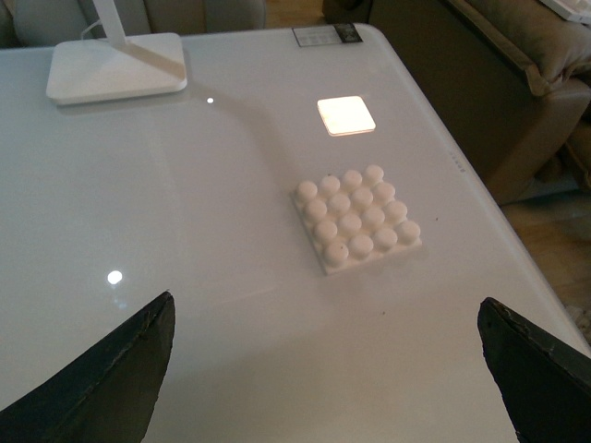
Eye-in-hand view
From the camera's point of view, which is nearer: point 194,173 or point 356,289? Return JSON.
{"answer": "point 356,289"}
So which is further, point 149,202 or point 200,311? Return JSON.
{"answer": "point 149,202"}
From the camera, how far is point 265,264, in cm? Return JSON.
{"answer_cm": 44.8}
So how far away from us is point 403,190 in this picture, in cm? Return JSON.
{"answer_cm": 52.6}
From where this photo was taken, how far away is point 202,295, in cm? Return JSON.
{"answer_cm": 42.1}
